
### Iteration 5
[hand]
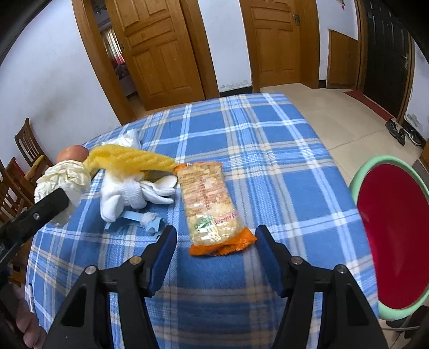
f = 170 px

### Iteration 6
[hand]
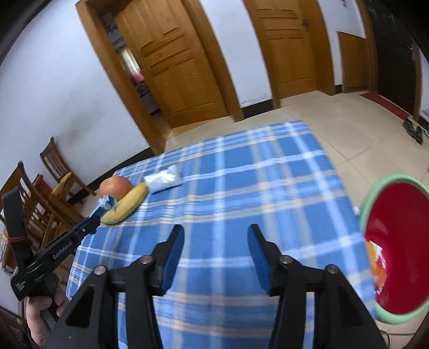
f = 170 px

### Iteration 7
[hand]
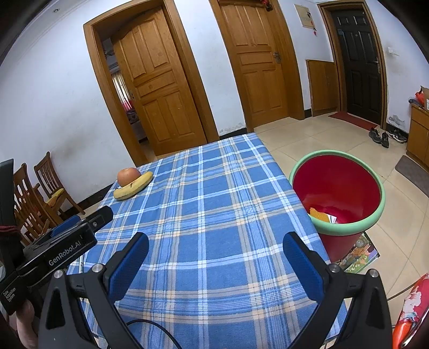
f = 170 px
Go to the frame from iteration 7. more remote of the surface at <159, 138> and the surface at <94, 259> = surface at <159, 138>
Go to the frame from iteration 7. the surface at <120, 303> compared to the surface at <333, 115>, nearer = surface at <120, 303>
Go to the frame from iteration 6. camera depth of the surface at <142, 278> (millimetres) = 61
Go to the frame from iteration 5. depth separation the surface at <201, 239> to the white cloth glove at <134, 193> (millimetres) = 21
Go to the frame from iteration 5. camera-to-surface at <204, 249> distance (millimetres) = 113
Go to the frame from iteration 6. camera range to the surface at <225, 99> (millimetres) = 1486
